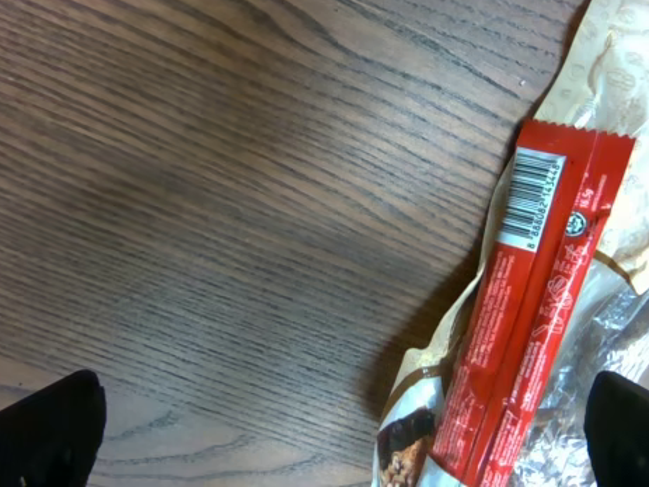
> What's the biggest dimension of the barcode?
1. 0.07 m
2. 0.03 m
2.
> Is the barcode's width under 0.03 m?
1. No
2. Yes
2.
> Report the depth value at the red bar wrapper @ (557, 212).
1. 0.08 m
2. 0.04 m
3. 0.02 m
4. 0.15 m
4.
